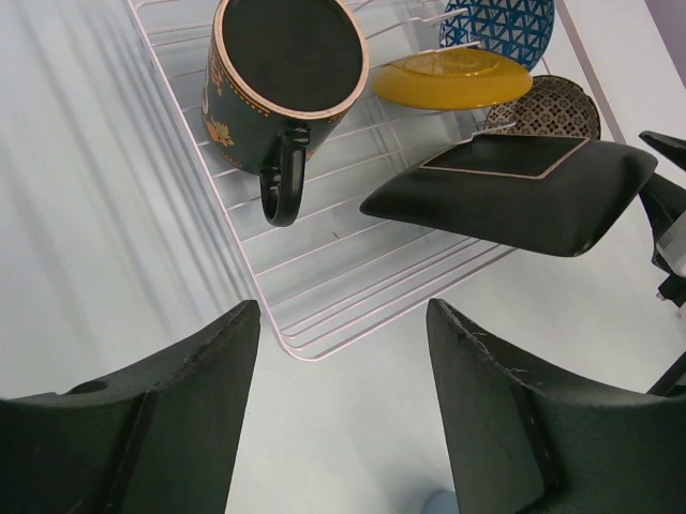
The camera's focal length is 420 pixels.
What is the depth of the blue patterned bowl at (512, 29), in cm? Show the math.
True span ≈ 10.9 cm
Edges: (441, 35), (551, 35)
Apparent span = 551 - 441 = 110 px
Distance from the camera = focal length * true span / apparent span = 420 * 10.9 / 110 = 41.6 cm
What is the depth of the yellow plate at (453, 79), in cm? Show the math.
True span ≈ 13.8 cm
Edges: (373, 79), (532, 79)
Apparent span = 532 - 373 = 159 px
Distance from the camera = focal length * true span / apparent span = 420 * 13.8 / 159 = 36.5 cm
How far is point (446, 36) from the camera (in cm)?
44.1
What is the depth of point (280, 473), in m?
0.341
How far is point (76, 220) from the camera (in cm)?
30.7
